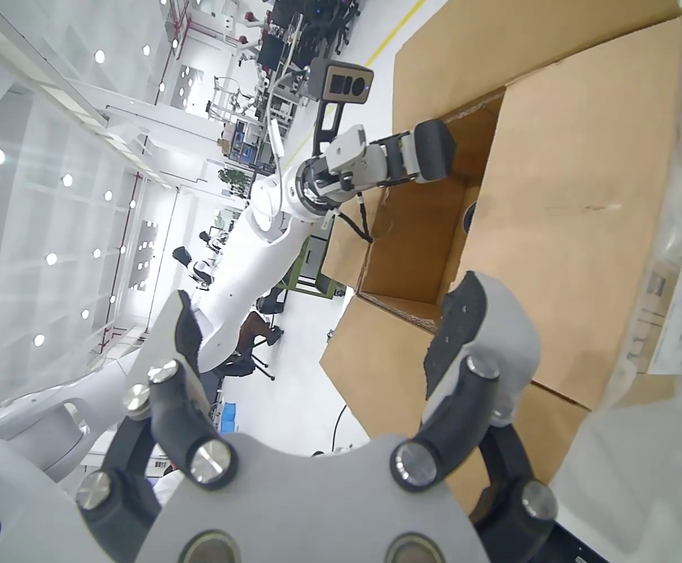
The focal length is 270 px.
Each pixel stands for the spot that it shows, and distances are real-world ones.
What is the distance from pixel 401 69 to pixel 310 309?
2.623m

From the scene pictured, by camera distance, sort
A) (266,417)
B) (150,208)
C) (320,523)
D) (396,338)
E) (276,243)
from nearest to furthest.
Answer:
1. (320,523)
2. (396,338)
3. (276,243)
4. (266,417)
5. (150,208)

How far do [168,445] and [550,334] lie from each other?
8.27 inches

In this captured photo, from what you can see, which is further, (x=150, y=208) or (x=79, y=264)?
(x=150, y=208)

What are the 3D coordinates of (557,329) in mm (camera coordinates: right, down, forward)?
(138, 31, 171)

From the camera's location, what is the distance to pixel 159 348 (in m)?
0.085

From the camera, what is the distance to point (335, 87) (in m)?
0.269

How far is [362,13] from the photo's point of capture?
131.73 inches

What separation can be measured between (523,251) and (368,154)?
0.167 metres

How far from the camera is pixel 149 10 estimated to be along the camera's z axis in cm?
433.7

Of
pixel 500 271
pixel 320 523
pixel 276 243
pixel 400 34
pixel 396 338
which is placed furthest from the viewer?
pixel 400 34

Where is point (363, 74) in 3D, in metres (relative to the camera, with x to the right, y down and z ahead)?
(0.023, -0.218, 0.273)

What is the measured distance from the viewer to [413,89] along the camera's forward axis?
0.340 meters

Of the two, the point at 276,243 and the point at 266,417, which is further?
the point at 266,417

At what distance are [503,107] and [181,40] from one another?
790.8cm

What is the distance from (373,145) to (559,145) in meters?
0.155

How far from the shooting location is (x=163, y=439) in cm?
6.1

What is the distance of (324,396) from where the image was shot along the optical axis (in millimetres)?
2165

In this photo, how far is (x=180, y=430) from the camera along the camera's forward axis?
6.2 centimetres

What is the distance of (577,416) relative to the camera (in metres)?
0.150

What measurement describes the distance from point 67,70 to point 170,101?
2.395 meters

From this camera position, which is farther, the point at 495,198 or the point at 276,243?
the point at 276,243

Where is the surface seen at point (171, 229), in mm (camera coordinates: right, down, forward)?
(-3898, -1188, 5833)
